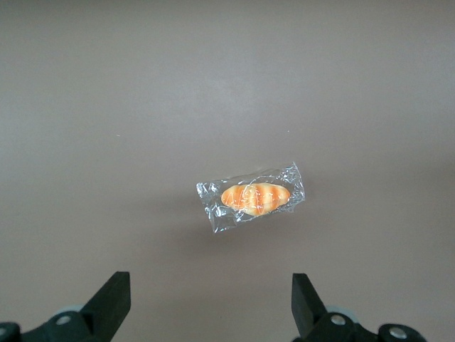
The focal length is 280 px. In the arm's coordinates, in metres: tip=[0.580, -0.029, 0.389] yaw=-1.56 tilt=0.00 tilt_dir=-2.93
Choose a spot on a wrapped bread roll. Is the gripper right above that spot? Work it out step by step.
Wrapped bread roll: at (254, 197)
Going straight down, the gripper lands at: (222, 168)
Error right in the picture ≈ 0.061 m
Error up in the picture ≈ -0.055 m
Picture right, in the arm's axes = (cos(yaw), sin(yaw)) = (cos(-1.56), sin(-1.56)) = (0.011, -1.000)
Picture up, in the arm's axes = (-sin(yaw), cos(yaw)) = (1.000, 0.011)
Move = error right · picture right + error up · picture up = 0.061 · (0.011, -1.000) + (-0.055) · (1.000, 0.011) = (-0.054, -0.062) m
Target = tip + move = (0.580, -0.029) + (-0.054, -0.062) = (0.526, -0.091) m
Distance to move = √((-0.054)² + (-0.062)²) = 0.082 m
Lined up (within 0.02 m)? 0.082 ≥ 0.02, so no
